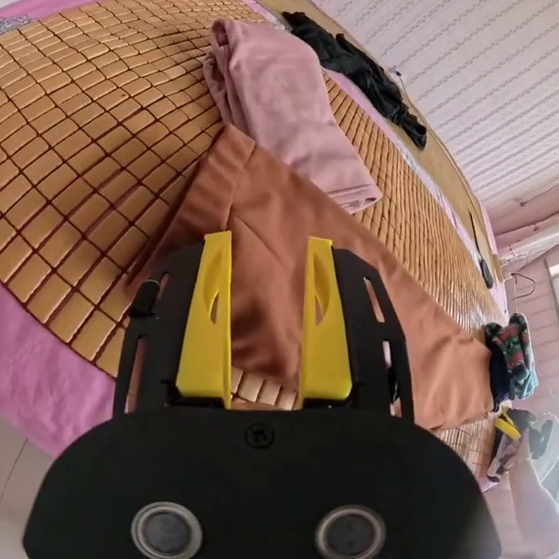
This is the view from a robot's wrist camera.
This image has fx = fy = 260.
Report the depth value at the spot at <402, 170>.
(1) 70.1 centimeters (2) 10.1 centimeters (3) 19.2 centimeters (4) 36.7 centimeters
(1)

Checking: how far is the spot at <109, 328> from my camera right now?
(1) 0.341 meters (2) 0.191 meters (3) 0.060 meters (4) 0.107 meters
(2)

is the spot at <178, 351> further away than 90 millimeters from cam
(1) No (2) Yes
(1)

